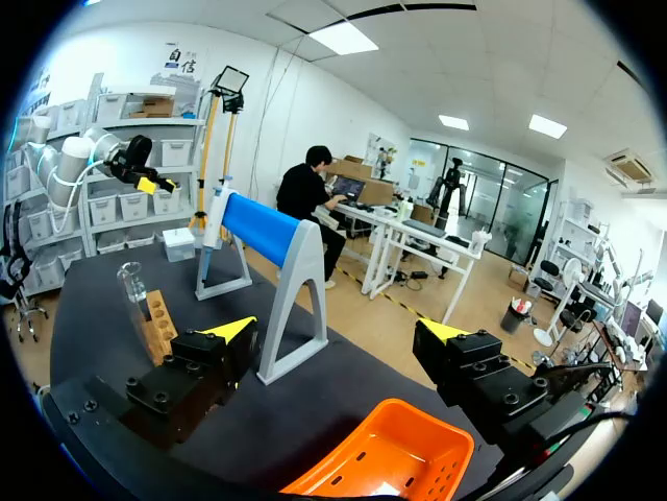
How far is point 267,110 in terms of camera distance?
230.6 centimetres

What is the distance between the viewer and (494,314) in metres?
1.959

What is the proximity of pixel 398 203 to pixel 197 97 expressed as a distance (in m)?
3.559

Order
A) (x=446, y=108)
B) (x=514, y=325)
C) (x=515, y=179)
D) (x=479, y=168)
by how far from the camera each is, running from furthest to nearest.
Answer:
(x=479, y=168) > (x=515, y=179) > (x=446, y=108) > (x=514, y=325)

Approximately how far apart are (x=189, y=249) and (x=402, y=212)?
5.276 feet

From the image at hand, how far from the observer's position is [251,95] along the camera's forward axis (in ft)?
6.696

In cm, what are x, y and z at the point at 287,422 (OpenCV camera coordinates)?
(-7.6, 26.8, 24.4)

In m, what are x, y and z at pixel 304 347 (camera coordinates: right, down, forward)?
(-0.064, 0.199, 0.389)

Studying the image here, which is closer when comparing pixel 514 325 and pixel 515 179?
pixel 514 325

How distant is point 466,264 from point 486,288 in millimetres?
739

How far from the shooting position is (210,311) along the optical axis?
43.0cm

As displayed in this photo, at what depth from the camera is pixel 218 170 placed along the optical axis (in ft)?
6.971

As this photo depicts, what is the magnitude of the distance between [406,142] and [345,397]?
19.941 ft

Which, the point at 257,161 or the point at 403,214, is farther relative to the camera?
the point at 257,161

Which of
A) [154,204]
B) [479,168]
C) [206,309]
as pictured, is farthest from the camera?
[479,168]

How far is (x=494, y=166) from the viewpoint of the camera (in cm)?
415.7

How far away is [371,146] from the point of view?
165.54 inches

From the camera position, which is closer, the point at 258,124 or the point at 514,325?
the point at 514,325

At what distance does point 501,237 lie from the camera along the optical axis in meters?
4.306

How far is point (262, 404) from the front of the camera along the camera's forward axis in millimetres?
264

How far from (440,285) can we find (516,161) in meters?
4.086

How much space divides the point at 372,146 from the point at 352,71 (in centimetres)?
184.2

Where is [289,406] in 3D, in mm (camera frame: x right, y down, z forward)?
(-77, 258, 273)
